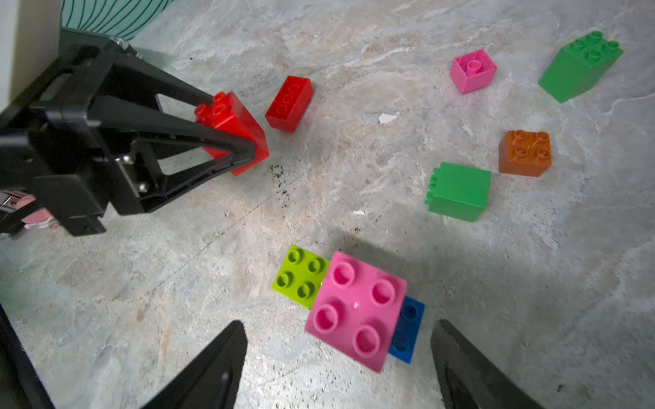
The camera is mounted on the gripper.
1. Does the hand have to go higher or lower in its camera image to point at the green brick @ [585, 58]?
Up.
2. Which way is the green brick @ [585, 58], left or right of the gripper jaws?
Right.
3. Looking at the wrist feed, should the fingers be moved up or down to point at the red lego brick @ [290, 104]?
Up.
4. how far sideways is the red lego brick @ [290, 104] from the tool tip
Left by 55 mm.
5. How far must the fingertips go to be at the pink brick @ [355, 311]?
Approx. 15 mm.
